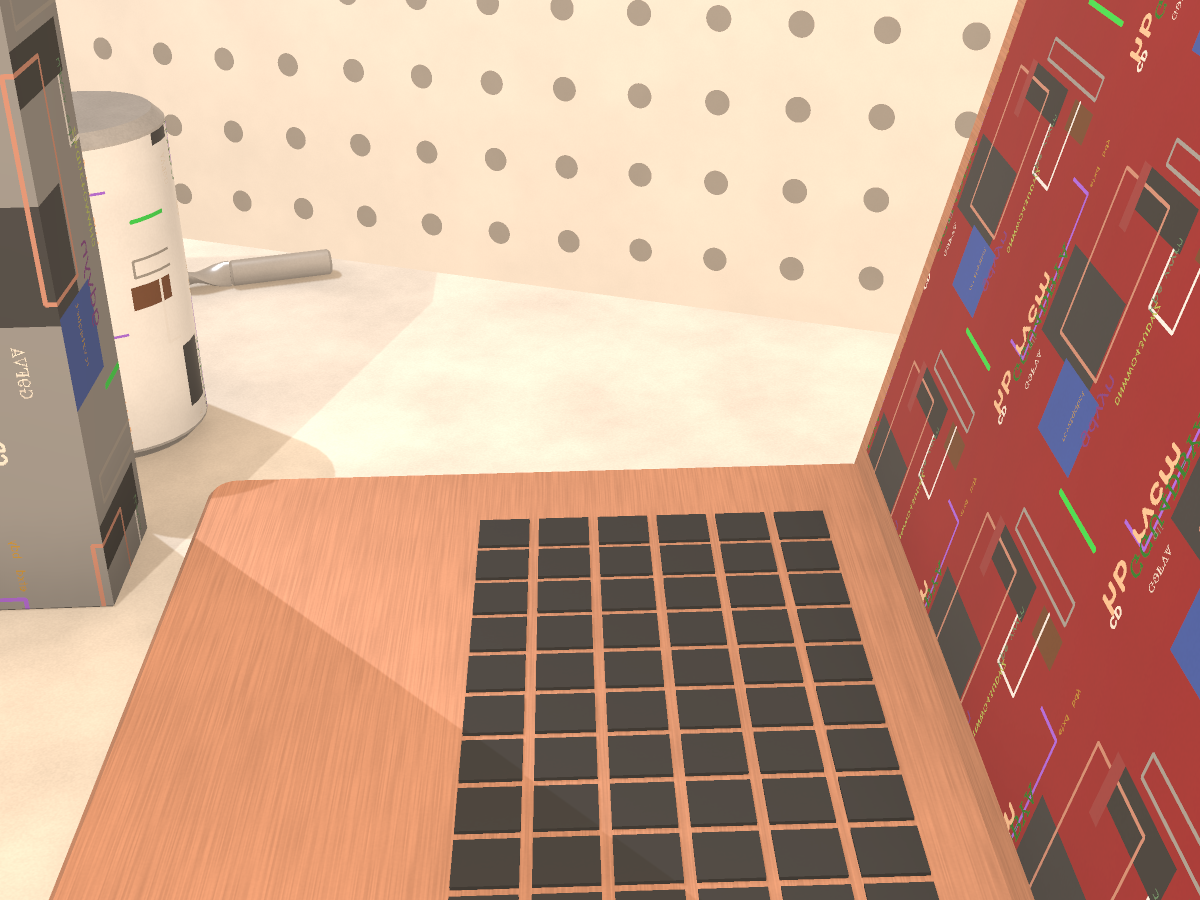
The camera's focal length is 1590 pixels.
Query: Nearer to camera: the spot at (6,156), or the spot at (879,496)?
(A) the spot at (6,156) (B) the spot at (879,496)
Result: A
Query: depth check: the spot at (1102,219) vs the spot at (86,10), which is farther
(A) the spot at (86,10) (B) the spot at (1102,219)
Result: A
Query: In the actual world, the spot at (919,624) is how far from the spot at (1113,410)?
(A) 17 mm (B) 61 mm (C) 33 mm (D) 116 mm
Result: D
